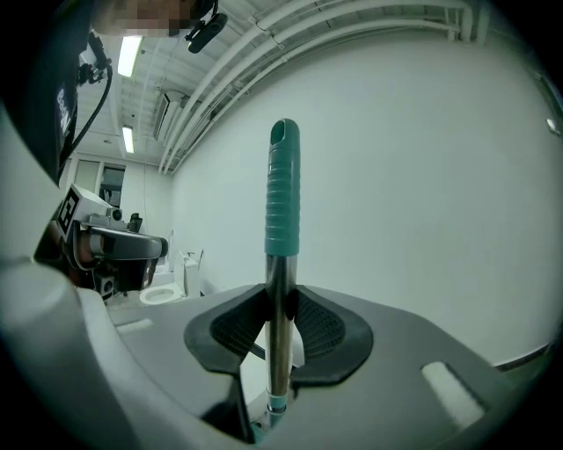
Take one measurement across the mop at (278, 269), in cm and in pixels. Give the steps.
Actual size ≈ 2.3 cm
Edge pixels: (266, 269), (296, 270)
Size in the image = sqrt((296 - 266)^2 + (270 - 269)^2) = 30 px
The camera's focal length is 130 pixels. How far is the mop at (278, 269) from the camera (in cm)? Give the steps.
Distance = focal length * actual size / size in the image = 130 * 2.3 / 30 = 10.0 cm
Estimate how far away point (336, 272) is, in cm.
59.3
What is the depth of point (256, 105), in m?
1.050
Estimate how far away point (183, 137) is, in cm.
165.2
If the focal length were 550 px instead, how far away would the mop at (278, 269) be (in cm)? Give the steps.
Distance = focal length * actual size / size in the image = 550 * 2.3 / 30 = 42.2 cm
